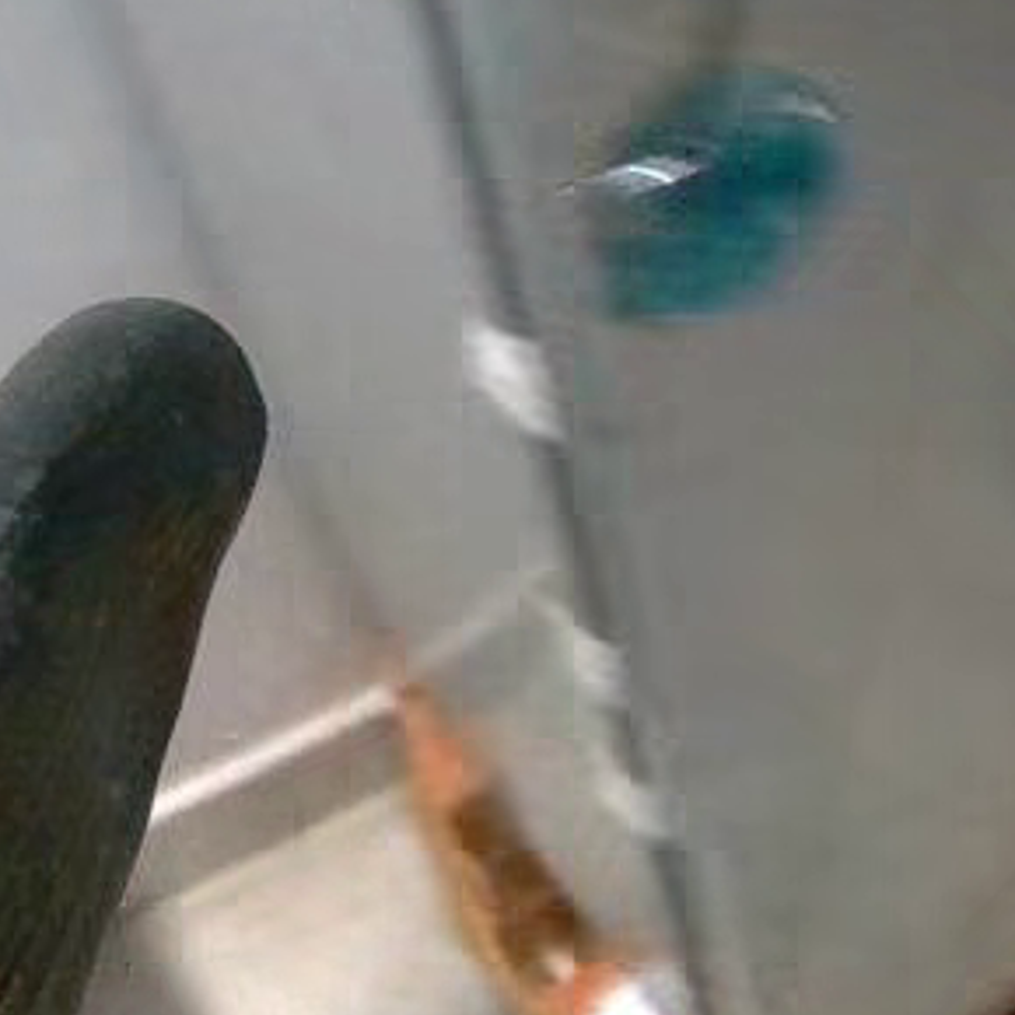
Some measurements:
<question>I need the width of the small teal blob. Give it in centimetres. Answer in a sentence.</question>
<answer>In reality, the small teal blob is 7.5cm wide.</answer>
